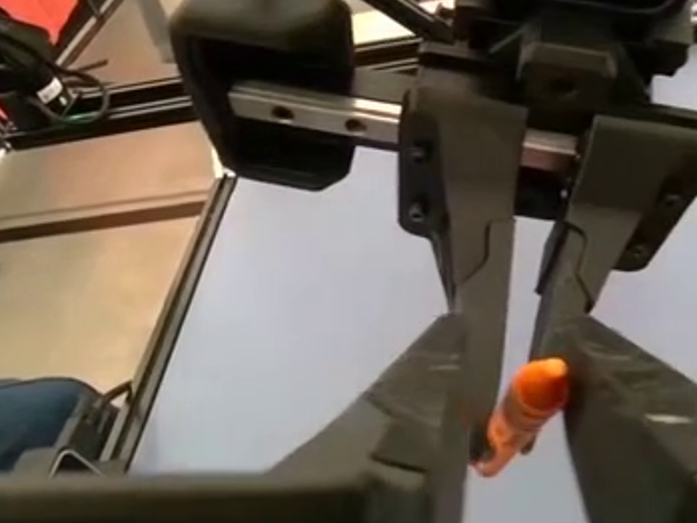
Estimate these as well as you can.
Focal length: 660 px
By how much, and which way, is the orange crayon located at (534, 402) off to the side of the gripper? Measured sideways from the fingers, the position of the orange crayon located at (534, 402) is 0.3 centimetres right.
